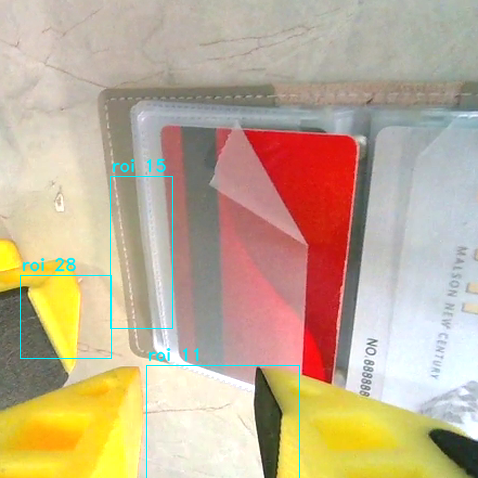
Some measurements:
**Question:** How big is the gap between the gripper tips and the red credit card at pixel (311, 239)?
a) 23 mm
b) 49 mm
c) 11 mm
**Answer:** b

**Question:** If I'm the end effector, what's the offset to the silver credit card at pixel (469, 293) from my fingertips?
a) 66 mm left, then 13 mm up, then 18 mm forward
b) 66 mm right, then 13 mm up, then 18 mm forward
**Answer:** b

